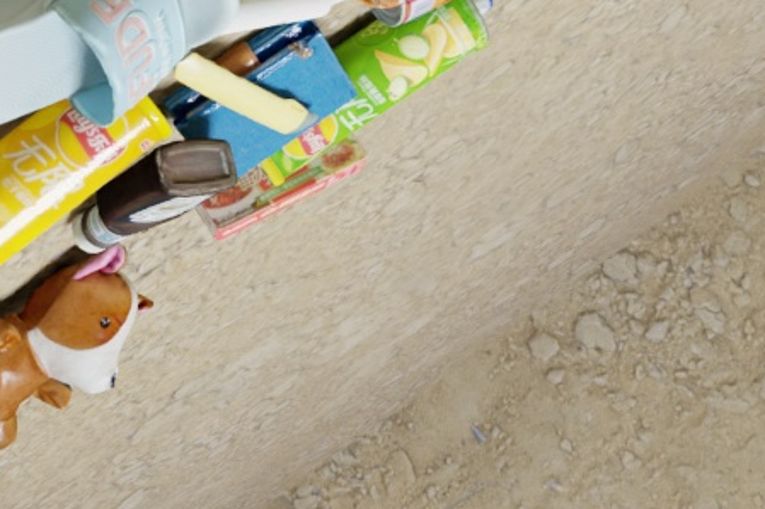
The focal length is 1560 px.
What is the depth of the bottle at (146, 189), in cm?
121.6
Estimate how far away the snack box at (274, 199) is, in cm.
133.3
